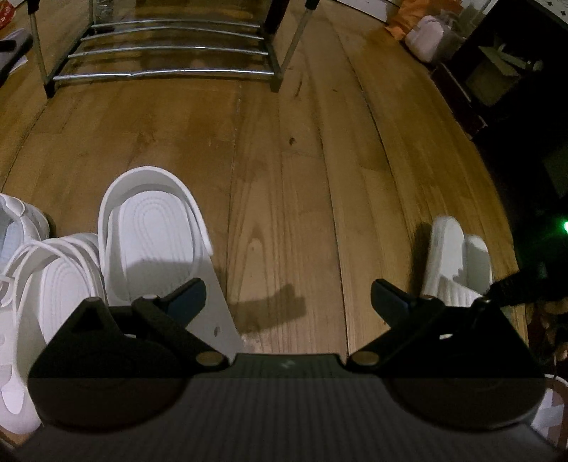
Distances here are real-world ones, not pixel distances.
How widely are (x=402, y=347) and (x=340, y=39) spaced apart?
81.1 centimetres

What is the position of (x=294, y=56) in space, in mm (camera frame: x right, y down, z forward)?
(17, -358, 463)

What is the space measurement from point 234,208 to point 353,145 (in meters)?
0.222

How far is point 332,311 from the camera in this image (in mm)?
259

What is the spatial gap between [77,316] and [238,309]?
16.5 cm

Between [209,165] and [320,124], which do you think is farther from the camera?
[320,124]

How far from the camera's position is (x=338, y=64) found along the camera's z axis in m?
0.512

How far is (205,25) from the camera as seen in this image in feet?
1.466

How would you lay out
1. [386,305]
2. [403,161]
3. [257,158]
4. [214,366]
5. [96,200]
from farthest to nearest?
[403,161] > [257,158] > [96,200] > [386,305] > [214,366]

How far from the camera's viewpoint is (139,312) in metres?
0.083

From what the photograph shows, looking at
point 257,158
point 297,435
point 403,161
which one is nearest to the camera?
point 297,435

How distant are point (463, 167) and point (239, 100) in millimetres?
532

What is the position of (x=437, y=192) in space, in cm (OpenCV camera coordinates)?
(27.4, -7.1, 42.6)

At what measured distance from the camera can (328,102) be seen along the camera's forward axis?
417mm

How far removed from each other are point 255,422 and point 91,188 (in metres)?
0.276

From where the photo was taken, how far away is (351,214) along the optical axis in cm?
32.2

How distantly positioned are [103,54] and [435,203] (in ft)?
2.125

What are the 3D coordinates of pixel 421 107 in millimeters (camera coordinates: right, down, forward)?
(355, -327, 584)

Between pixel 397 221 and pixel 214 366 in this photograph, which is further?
pixel 397 221

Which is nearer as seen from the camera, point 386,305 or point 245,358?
point 245,358

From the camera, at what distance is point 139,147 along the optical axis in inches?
10.23

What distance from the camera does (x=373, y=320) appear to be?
0.271m

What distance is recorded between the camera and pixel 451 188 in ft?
1.497
